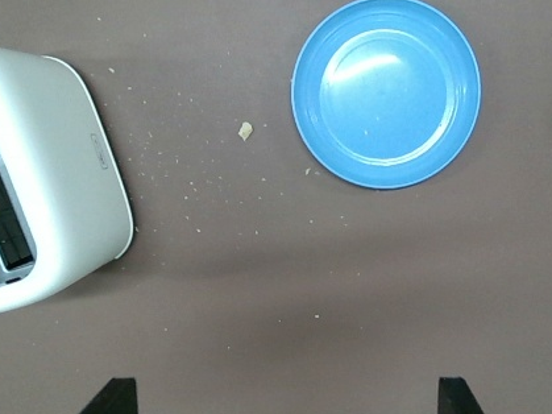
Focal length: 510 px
(1) If the image centre were the origin and the x-axis pointed left, would the toaster's x value be positive or negative?
Solution: Positive
(2) Drag the toaster horizontally toward the nearest side edge of the frame. Which of its sides is at the front, right or left?
Solution: Left
(3) Turning the camera which way, right or left, would fail to move the blue plate at (386, 83) toward the centre of the frame?
Solution: Left
